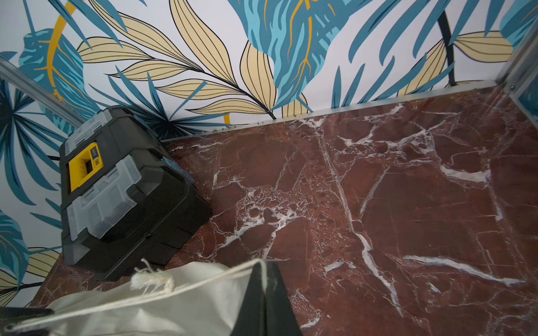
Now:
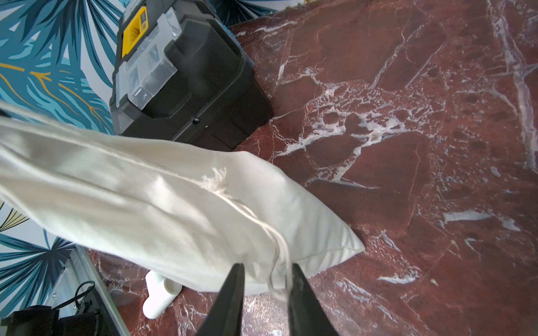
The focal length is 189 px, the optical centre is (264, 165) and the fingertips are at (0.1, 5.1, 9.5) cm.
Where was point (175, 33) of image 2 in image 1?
[135, 178]
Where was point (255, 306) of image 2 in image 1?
out of view
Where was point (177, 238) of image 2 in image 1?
out of view
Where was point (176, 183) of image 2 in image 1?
[150, 306]
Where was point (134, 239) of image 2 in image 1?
out of view
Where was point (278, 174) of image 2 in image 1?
[220, 269]
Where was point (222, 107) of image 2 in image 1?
[171, 220]
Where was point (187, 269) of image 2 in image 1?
out of view
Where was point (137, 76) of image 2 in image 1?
[98, 211]
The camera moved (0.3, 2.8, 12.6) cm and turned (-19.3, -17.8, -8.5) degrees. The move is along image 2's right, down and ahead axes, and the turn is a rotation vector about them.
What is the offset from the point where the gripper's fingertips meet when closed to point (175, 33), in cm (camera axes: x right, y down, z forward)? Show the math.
Same point in image 1: (135, 178)
Lens distortion: small, but non-square pixels can throw off triangulation
Estimated depth ≈ 22.6 cm
Right of the camera ≈ -10.6 cm
Down from the camera ≈ -14.7 cm
Offset = (right, down, depth) - fingertips = (-10.6, -14.7, 22.6) - (0.1, 5.1, 9.5) = (-10.7, -19.8, 13.1) cm
Between the fingers? no
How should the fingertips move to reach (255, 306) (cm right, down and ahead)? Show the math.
Same point in image 1: out of view, so can't triangulate
Estimated depth ≈ 25.8 cm
Right of the camera ≈ -1.2 cm
Down from the camera ≈ 18.1 cm
Offset = (right, down, depth) - fingertips = (-1.2, 18.1, 25.8) - (0.1, 5.1, 9.5) = (-1.3, 13.0, 16.3) cm
Between the fingers? no
